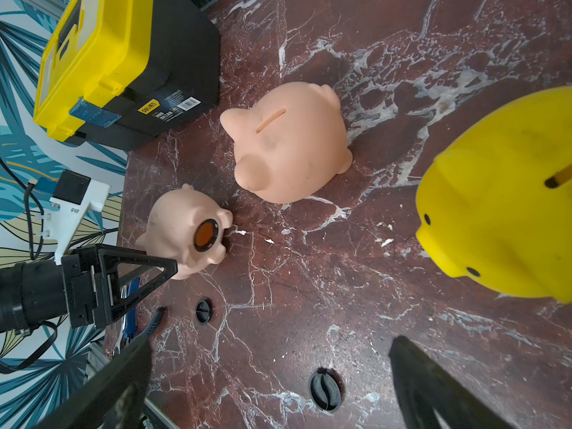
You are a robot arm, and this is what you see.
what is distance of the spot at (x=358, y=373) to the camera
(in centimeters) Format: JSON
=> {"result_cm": 25.0}
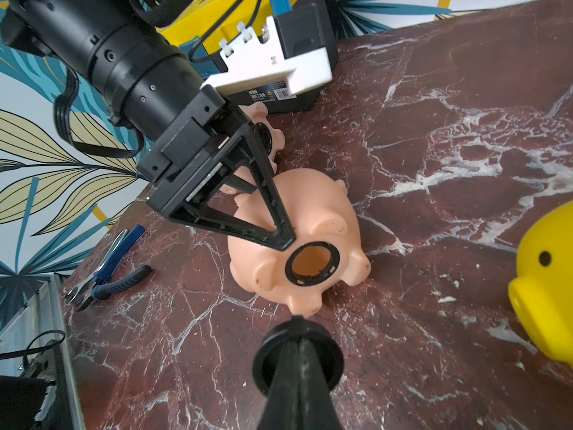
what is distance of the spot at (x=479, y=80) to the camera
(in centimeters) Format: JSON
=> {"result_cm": 27.6}
